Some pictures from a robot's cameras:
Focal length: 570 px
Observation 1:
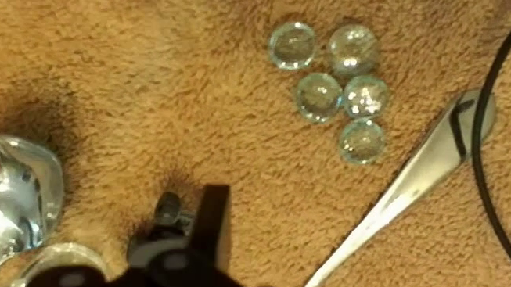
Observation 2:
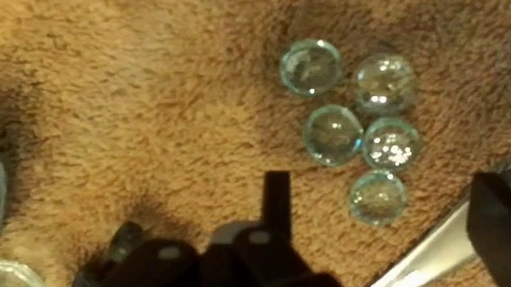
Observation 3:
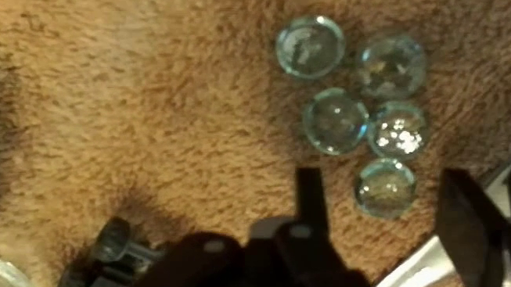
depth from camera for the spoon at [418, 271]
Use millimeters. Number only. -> 181
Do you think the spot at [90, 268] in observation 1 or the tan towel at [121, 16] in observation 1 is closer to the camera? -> spot at [90, 268] in observation 1
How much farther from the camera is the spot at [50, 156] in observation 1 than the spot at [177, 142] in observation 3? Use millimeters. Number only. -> 37
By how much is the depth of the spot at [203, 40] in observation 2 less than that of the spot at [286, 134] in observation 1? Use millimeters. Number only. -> 56
